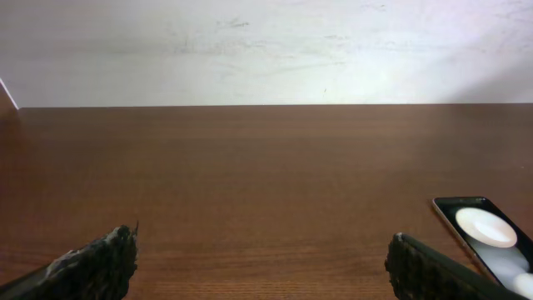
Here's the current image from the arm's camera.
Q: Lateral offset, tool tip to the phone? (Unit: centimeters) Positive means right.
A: +25
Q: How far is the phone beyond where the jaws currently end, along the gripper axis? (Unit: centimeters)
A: 15
